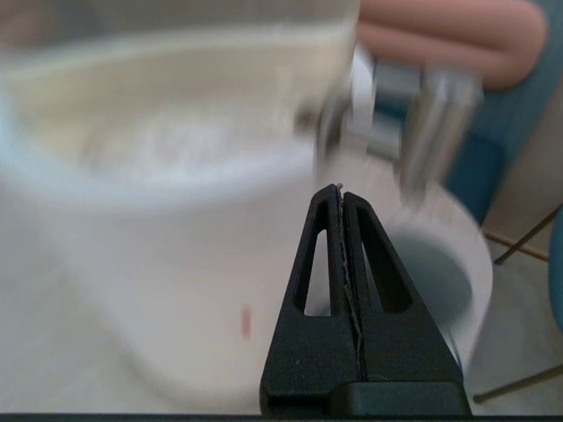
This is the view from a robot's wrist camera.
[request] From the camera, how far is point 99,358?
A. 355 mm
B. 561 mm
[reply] A
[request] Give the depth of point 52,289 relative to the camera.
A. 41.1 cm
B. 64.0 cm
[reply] A
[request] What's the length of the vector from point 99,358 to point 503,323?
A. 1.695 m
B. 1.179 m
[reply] B
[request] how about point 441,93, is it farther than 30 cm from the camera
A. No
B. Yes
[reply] A
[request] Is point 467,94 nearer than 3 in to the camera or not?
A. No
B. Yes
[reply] A
